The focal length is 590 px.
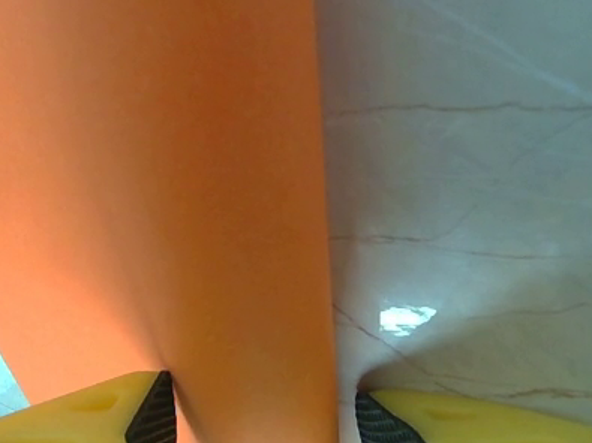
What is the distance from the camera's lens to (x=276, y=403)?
94 millimetres

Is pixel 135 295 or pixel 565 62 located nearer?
pixel 565 62

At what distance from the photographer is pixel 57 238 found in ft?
0.32

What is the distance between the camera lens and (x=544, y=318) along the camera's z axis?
6.7cm

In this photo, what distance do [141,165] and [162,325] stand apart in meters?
0.03

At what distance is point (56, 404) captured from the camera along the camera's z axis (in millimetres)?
78

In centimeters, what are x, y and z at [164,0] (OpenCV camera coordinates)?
(-1.4, -2.3, 5.9)

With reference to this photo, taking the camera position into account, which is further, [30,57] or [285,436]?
[285,436]

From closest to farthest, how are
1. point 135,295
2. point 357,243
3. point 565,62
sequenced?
point 565,62 < point 357,243 < point 135,295

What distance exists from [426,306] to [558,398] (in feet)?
0.07

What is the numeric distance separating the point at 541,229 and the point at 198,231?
4.2 cm

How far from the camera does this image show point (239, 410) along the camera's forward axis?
0.10 meters

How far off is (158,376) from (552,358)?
0.05 m

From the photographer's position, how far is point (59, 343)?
121 millimetres

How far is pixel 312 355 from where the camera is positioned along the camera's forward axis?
0.09 m

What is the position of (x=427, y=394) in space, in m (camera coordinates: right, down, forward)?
(0.018, 0.024, 0.083)

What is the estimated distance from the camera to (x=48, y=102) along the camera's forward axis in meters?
0.08

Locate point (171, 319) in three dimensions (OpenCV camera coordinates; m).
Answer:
(-0.020, 0.015, 0.093)

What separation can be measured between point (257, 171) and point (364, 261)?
0.056 ft

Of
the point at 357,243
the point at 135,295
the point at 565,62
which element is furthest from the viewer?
the point at 135,295

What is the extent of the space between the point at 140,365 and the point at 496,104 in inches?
3.20

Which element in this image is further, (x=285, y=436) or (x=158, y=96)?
(x=285, y=436)

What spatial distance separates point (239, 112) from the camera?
0.06 m
